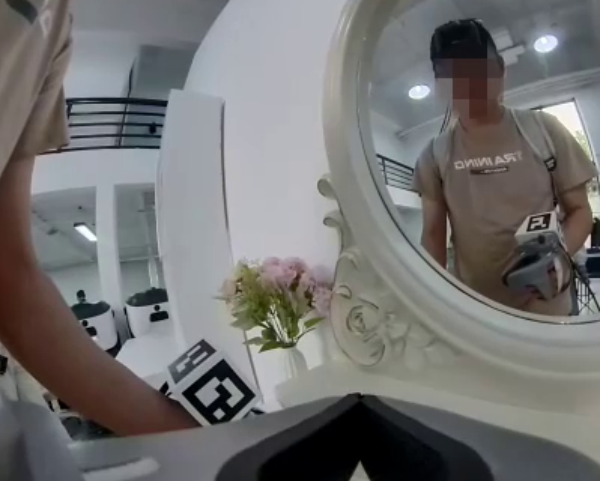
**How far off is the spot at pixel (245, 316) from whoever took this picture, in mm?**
about 433 mm

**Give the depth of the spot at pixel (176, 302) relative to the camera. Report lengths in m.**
about 0.836 m

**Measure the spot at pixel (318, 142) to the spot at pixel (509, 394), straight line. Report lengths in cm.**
about 49.3 cm

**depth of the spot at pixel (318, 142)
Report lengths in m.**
about 0.438 m

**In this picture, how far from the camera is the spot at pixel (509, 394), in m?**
about 0.133 m

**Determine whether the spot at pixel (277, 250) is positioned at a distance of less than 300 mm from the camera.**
no

